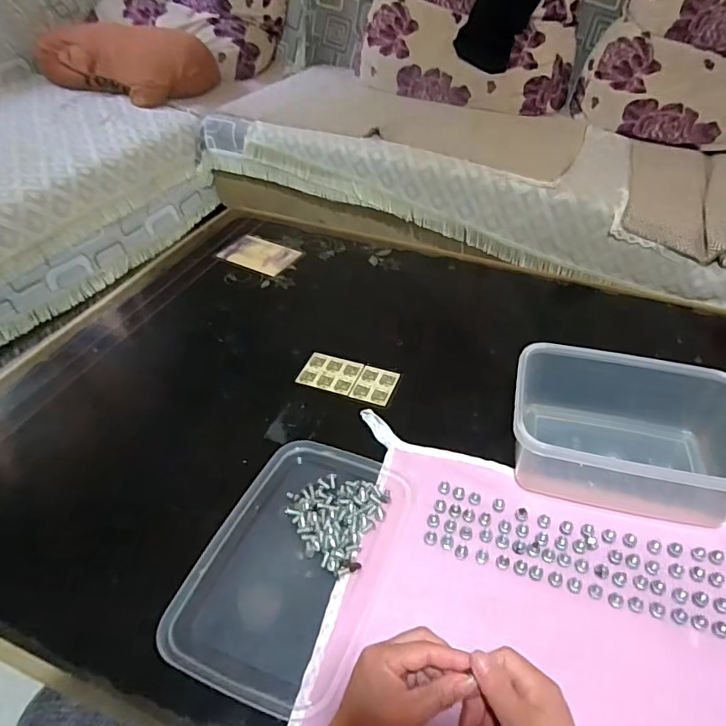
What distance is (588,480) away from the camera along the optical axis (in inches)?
20.85

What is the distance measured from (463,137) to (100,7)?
127.6 cm

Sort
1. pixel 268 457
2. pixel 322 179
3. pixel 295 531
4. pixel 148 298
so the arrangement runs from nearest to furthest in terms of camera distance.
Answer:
pixel 295 531, pixel 268 457, pixel 148 298, pixel 322 179

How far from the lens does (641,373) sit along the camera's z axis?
23.12 inches

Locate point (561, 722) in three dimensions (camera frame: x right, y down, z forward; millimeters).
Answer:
(135, 241, 340)

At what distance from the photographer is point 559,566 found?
18.73 inches

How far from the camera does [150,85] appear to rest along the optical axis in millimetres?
1536

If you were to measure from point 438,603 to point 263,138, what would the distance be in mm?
1333

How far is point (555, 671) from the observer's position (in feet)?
1.380

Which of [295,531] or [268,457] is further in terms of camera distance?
[268,457]

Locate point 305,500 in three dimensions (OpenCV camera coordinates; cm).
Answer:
(-5.7, 14.3, 54.3)

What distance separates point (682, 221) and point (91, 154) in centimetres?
141.7

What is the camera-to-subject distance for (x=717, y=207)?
1.153 m

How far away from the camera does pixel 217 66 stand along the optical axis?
5.430 ft

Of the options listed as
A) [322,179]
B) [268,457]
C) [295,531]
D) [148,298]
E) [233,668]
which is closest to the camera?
[233,668]

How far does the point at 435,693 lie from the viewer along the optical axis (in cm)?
36.7

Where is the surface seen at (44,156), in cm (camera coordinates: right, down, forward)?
(-73.7, -48.4, 125.7)

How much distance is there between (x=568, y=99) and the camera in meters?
1.620

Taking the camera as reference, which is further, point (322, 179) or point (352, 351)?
point (322, 179)

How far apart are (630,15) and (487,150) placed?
66.1cm

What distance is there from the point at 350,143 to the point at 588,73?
2.637 ft

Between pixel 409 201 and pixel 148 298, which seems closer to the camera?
pixel 148 298

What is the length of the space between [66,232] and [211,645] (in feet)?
3.621
